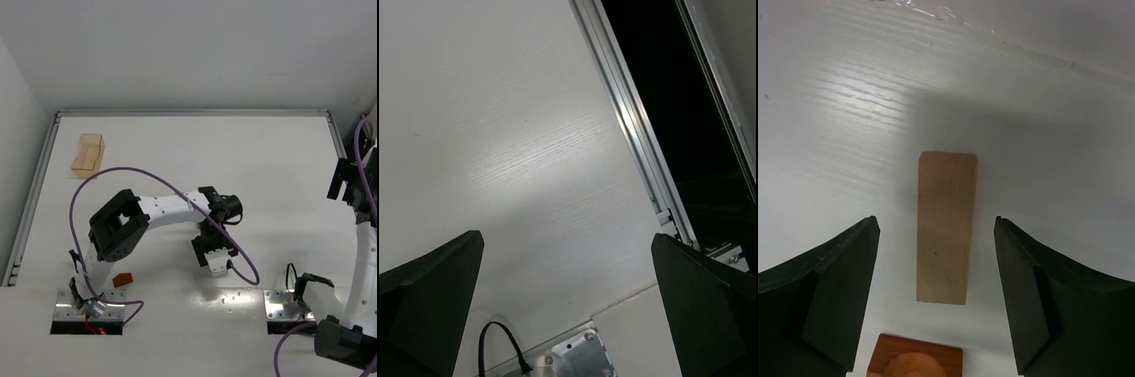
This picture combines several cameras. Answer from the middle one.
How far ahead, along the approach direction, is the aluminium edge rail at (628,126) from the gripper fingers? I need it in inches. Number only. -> 10.5
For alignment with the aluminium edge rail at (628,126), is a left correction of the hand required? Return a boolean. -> False
